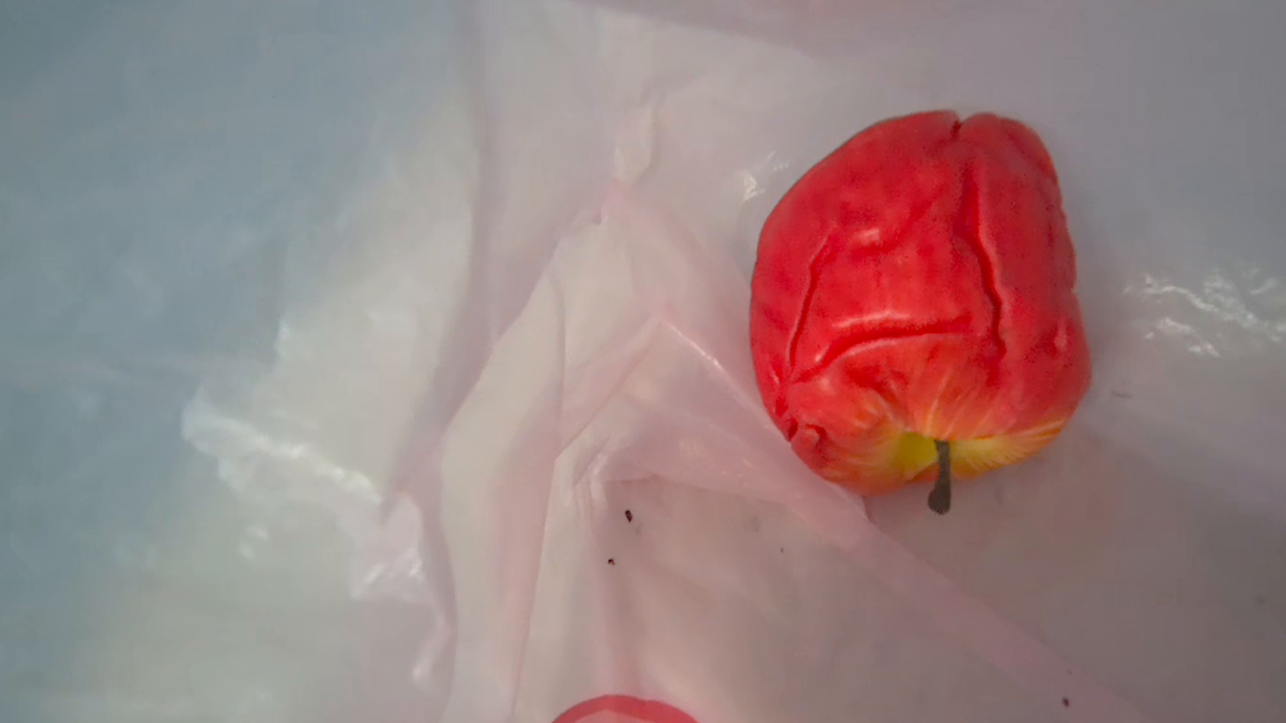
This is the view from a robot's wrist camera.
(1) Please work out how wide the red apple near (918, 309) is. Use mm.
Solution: 60 mm.
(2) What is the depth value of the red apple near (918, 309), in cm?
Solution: 11.5 cm.
